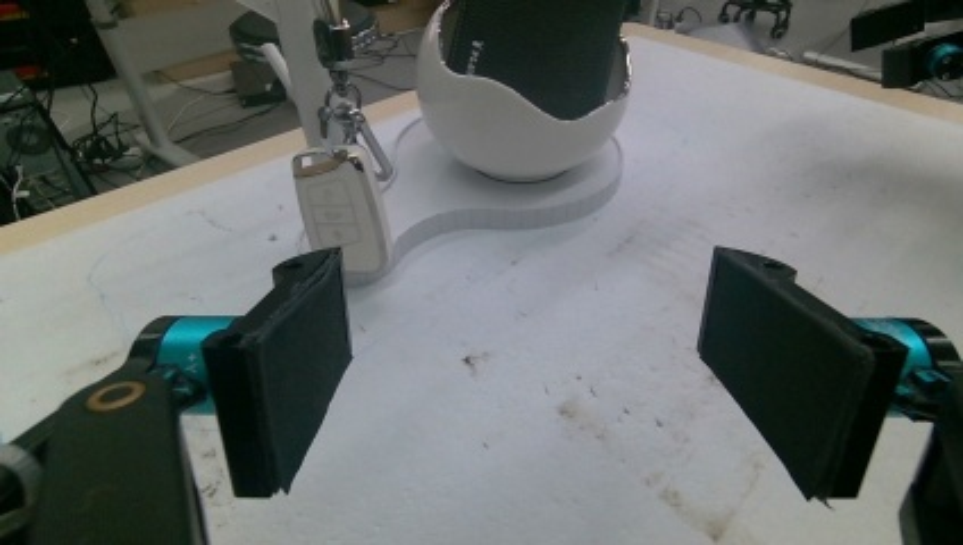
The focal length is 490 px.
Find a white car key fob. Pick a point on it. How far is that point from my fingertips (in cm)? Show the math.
Where the fingertips would meet: pixel (523, 305), depth ≈ 11.4 cm
White car key fob: pixel (339, 191), depth ≈ 24.1 cm
Ahead = object depth − fingertip depth = 24.1 − 11.4 = 12.7 cm
Right of the fingertips ≈ -7.9 cm
Down from the fingertips ≈ -4.7 cm
Total distance = √(ahead² + right² + down²) = √(12.7² + (-7.9)² + (-4.7)²) = 15.7 cm
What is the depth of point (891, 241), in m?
0.309
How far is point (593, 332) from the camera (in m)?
0.251
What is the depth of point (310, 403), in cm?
8.4
